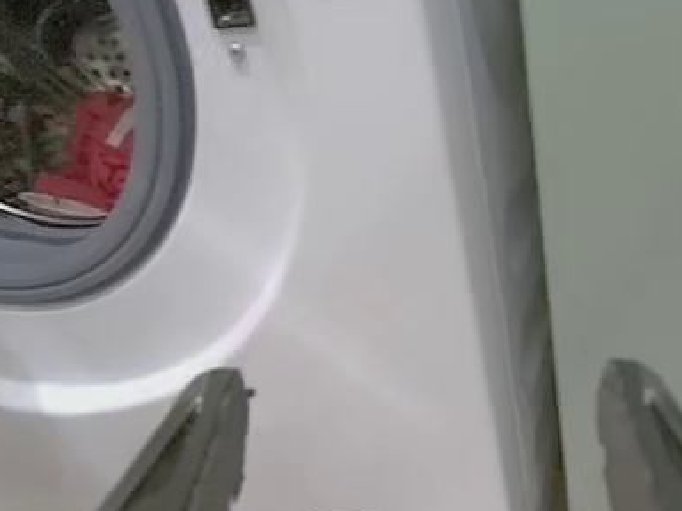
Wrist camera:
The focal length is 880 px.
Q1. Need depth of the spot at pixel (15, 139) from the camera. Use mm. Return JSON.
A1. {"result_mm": 770}

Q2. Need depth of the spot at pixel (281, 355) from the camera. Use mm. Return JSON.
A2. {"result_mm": 515}

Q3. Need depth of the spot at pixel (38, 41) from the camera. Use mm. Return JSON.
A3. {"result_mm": 804}

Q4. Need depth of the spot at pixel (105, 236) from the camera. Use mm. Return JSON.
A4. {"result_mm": 520}

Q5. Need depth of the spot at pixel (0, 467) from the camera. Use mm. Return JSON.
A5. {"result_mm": 665}

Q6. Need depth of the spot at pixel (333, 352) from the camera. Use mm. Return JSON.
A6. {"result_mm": 503}

